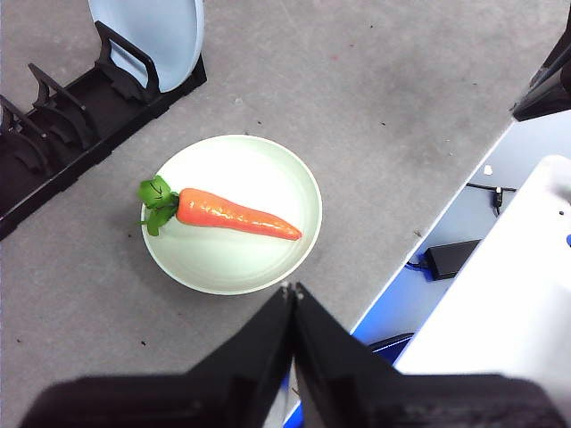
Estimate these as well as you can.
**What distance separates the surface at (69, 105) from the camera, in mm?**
about 524 mm

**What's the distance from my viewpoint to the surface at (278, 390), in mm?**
about 99 mm

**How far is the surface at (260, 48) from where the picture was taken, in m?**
about 0.603 m

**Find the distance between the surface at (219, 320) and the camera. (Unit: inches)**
about 16.7 in

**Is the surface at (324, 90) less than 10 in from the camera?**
no

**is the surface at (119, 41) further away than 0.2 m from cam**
yes

